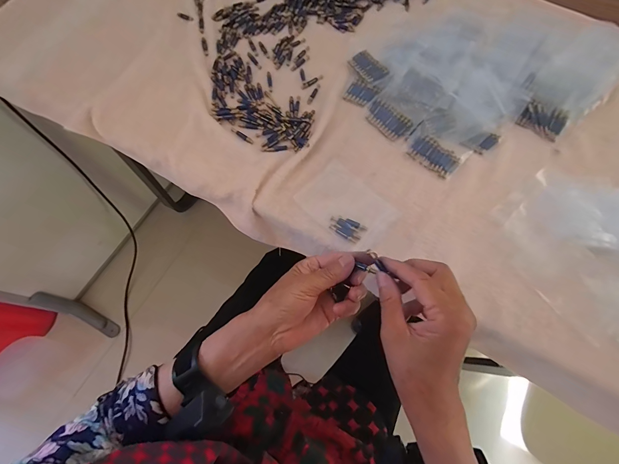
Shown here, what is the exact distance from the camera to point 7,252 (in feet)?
2.945

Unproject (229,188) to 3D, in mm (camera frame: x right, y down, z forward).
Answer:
(-109, -59, 424)

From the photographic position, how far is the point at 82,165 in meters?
0.966

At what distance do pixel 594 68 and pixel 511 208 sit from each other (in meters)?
0.259

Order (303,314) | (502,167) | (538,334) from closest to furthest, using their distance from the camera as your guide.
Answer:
(303,314)
(538,334)
(502,167)

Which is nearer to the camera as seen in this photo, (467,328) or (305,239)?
(467,328)

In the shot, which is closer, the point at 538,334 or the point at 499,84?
the point at 538,334

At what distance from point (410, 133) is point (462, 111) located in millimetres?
79

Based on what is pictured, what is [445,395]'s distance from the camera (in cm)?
24.1

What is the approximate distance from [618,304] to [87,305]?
1.403 metres

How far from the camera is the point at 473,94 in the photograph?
443 millimetres

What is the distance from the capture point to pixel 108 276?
3.770ft

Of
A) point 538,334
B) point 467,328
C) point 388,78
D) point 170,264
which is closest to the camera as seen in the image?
point 467,328

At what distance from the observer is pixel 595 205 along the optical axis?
1.284ft

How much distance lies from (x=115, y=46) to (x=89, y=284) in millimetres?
941

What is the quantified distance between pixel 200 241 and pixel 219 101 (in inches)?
33.73

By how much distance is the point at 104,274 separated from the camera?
1151 mm

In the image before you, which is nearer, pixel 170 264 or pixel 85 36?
pixel 85 36

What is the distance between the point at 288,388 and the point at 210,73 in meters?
0.497

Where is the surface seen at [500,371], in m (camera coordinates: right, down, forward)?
(0.460, 0.334, 0.749)

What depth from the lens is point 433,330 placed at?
237mm

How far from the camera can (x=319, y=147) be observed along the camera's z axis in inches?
17.30

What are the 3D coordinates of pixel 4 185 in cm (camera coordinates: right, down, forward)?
(-79.3, -12.2, 81.2)
